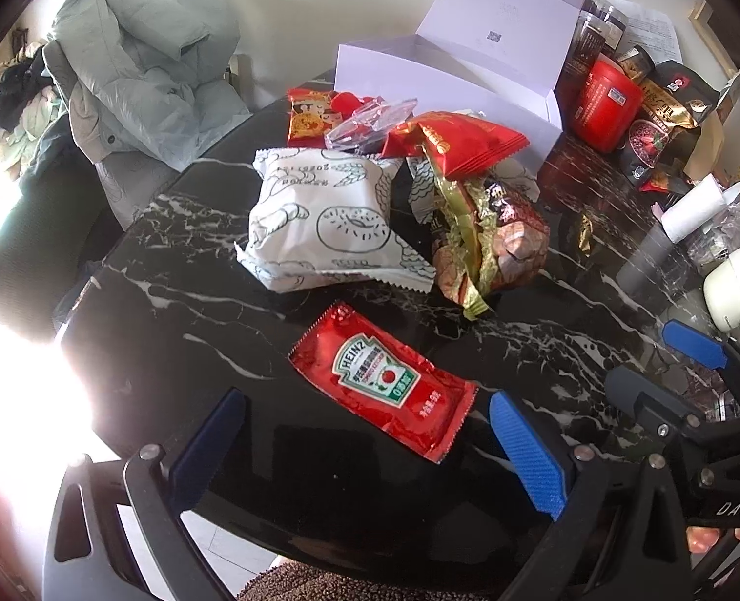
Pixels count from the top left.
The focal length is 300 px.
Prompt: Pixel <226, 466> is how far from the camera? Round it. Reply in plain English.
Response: Pixel <226, 466> appears at a camera distance of 10 centimeters.

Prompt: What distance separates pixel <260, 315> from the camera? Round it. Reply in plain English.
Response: The distance from the camera to pixel <260, 315> is 13 centimeters.

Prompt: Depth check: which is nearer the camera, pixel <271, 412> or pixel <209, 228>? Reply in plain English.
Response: Between pixel <271, 412> and pixel <209, 228>, the one closer to the camera is pixel <271, 412>.

